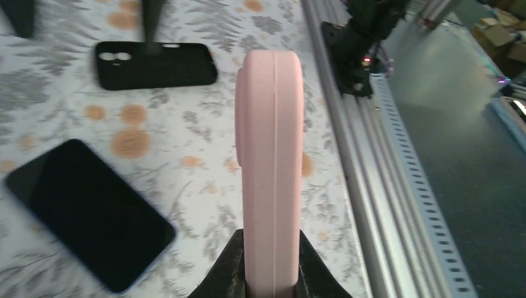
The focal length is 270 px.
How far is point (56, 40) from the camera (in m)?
0.335
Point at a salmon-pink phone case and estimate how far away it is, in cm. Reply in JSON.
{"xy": [269, 84], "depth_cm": 5.4}
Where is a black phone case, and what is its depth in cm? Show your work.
Pixel: (180, 66)
Opposite edges: (96, 66), (214, 66)
Span in pixels = 214 - 96 = 118 px
Physical span ~ 15.1 cm
Distance = focal length * physical span / span in pixels = 270 * 15.1 / 118 = 34.6 cm
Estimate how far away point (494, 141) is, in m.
0.536
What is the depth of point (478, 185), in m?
0.441
